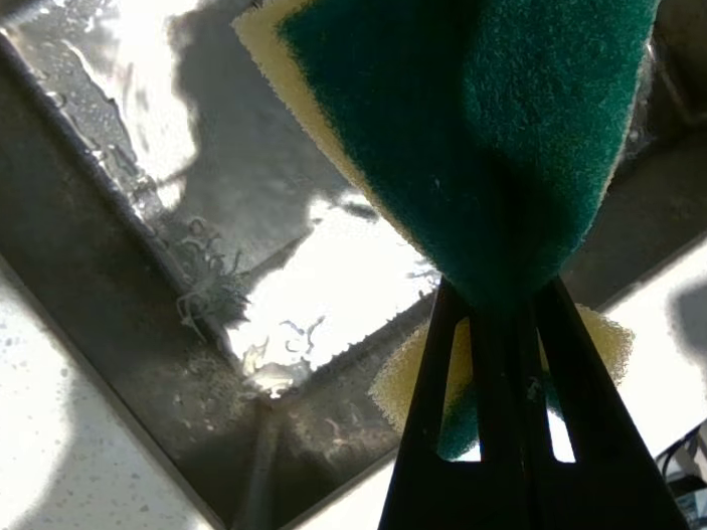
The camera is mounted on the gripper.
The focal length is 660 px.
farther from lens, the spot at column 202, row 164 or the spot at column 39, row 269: The spot at column 202, row 164
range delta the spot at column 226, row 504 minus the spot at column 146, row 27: -13.1 cm
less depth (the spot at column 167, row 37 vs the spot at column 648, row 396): The spot at column 648, row 396
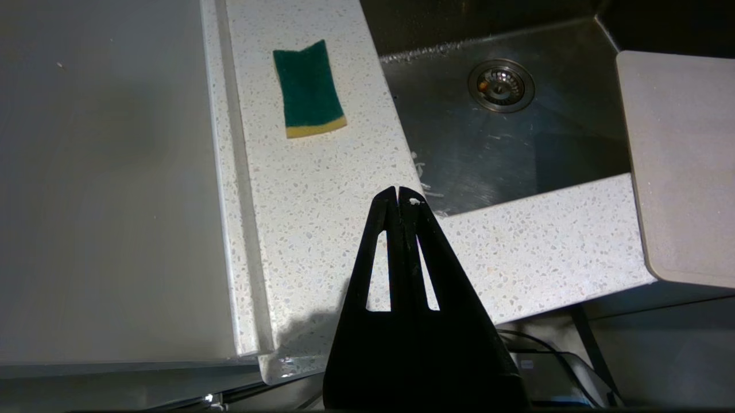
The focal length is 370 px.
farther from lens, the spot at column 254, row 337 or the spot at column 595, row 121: The spot at column 595, row 121
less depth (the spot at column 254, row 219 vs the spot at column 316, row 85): The spot at column 254, row 219
